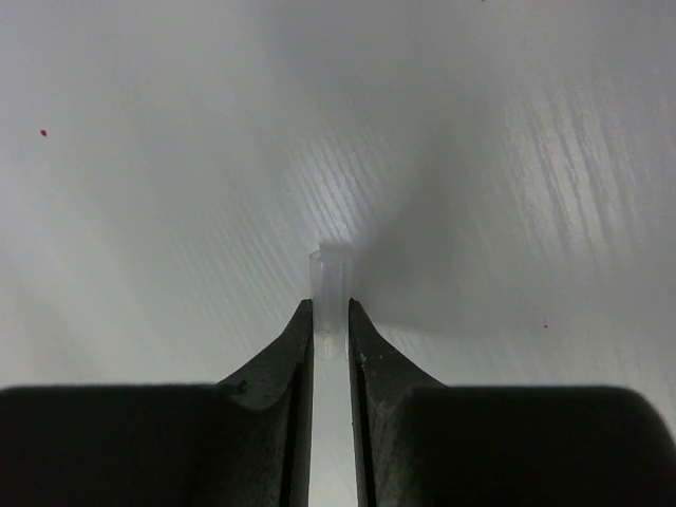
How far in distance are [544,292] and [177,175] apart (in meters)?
0.135

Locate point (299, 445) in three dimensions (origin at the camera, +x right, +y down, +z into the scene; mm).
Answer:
(-7, 37, 80)

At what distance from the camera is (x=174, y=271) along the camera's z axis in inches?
6.71

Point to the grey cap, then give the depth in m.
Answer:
(329,277), 0.149 m

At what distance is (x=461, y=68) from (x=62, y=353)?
0.729 ft

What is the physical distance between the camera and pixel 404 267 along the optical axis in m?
0.142

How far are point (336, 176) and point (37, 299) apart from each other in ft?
0.544

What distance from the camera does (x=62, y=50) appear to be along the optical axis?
0.151 m

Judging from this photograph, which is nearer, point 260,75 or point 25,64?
point 260,75

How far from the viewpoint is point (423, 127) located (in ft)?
0.412

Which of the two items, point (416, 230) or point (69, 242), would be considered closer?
point (416, 230)

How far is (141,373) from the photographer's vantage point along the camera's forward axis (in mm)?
196

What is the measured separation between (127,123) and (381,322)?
0.121 metres

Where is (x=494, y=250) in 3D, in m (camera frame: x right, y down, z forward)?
(0.051, -0.001, 0.132)

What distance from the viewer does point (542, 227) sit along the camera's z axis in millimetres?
126

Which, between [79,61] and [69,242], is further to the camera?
[69,242]

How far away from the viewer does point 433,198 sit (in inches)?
5.19

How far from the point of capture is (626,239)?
0.120 meters
